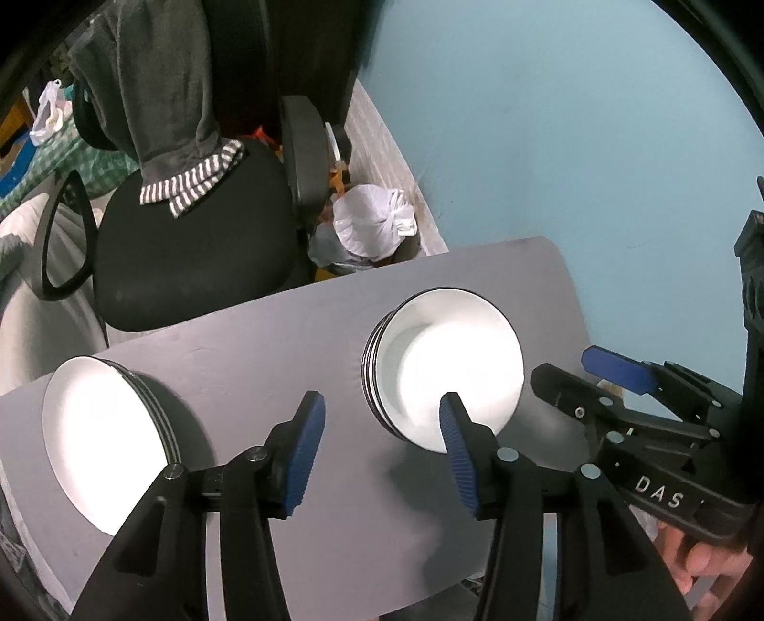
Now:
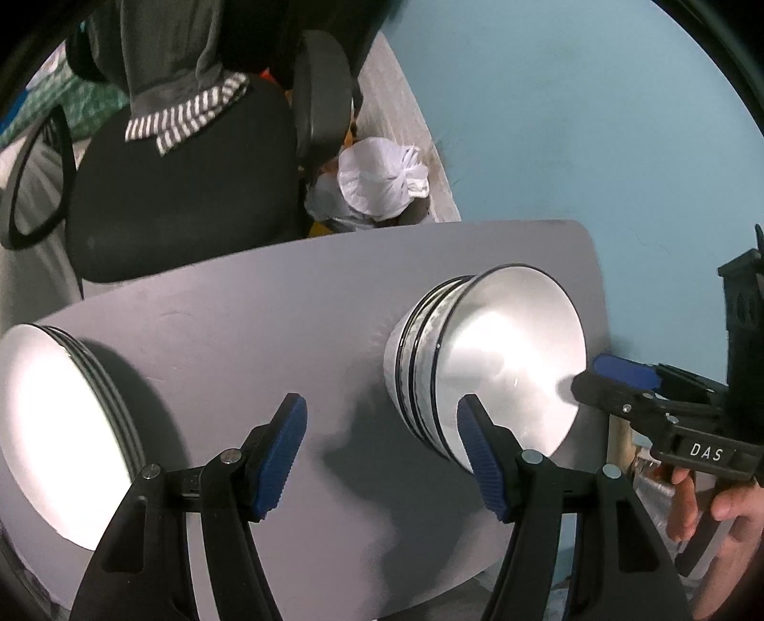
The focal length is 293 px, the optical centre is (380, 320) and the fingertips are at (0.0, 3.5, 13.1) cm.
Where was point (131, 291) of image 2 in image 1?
[163, 333]
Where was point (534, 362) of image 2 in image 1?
[496, 368]
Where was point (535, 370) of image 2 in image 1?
[501, 374]
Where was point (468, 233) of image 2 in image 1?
[445, 263]
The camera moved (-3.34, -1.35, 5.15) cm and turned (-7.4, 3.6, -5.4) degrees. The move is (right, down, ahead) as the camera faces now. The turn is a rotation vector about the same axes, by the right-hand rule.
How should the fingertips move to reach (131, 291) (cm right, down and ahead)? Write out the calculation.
In image 1: (163, 333)
Lens distortion: too large to triangulate
Estimated depth ≈ 14.8 cm
Right of the camera ≈ -17.4 cm
Down from the camera ≈ -2.0 cm
Offset = (right, down, depth) - fingertips = (-17.4, -2.0, 14.8) - (0.0, 3.5, 13.1) = (-17.4, -5.5, 1.7) cm
Between the fingers? no
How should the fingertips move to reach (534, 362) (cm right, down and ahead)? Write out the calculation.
In image 1: (496, 368)
Lens distortion: too large to triangulate
Estimated depth ≈ 16.6 cm
Right of the camera ≈ 9.8 cm
Down from the camera ≈ 2.7 cm
Offset = (right, down, depth) - fingertips = (9.8, 2.7, 16.6) - (0.0, 3.5, 13.1) = (9.8, -0.8, 3.5) cm
Between the fingers? no
